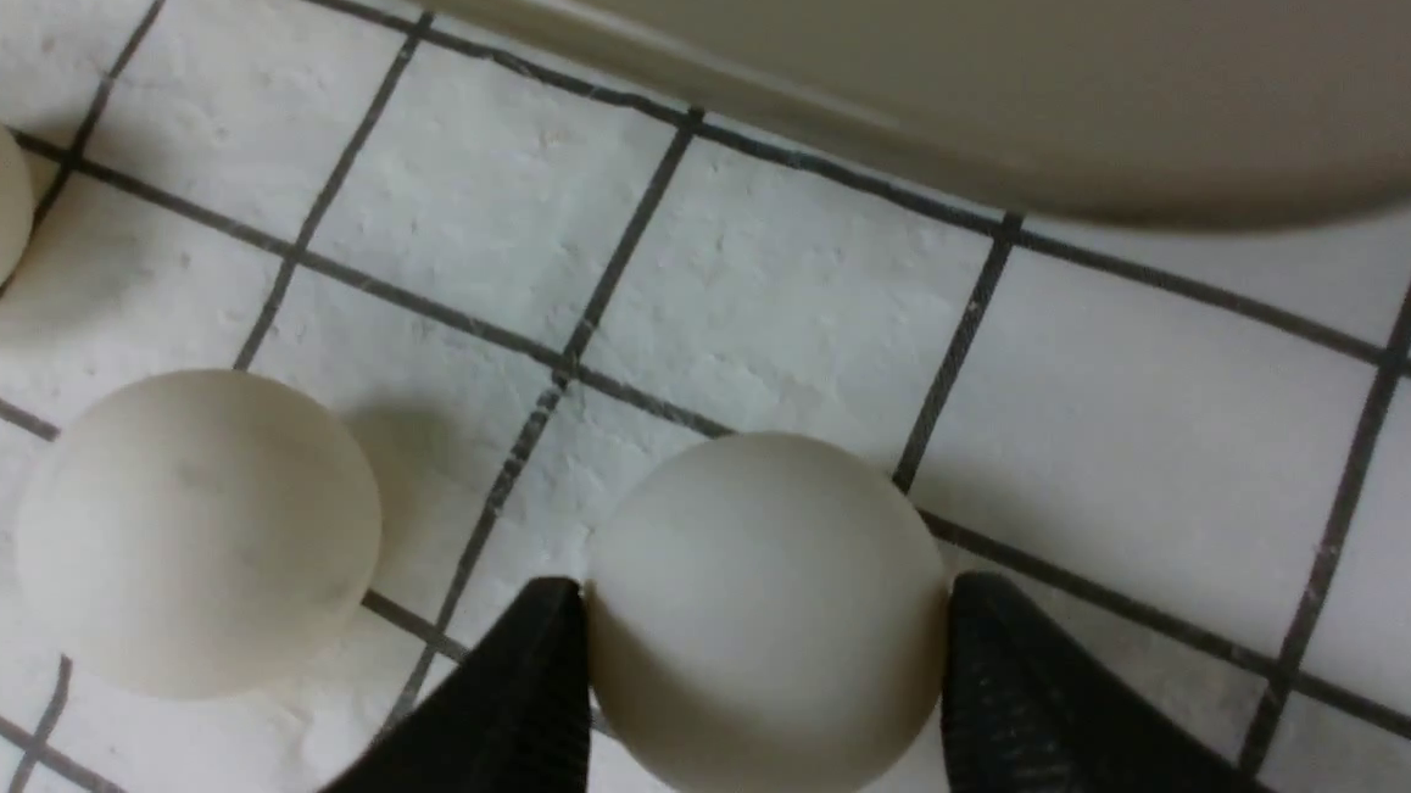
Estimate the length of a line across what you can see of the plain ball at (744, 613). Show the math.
Real size ≈ 3.5 cm
Endpoints: (590, 613), (944, 613)
Size in the image = 944 - 590 = 354 px
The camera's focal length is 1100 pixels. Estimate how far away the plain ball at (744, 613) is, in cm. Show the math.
Depth = focal length × real size / size in the image = 1100 × 3.5 / 354 = 10.9 cm
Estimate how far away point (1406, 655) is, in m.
0.121
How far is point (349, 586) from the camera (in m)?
0.134
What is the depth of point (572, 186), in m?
0.161
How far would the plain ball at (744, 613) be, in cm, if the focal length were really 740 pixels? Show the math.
Depth = focal length × real size / size in the image = 740 × 3.5 / 354 = 7.3 cm
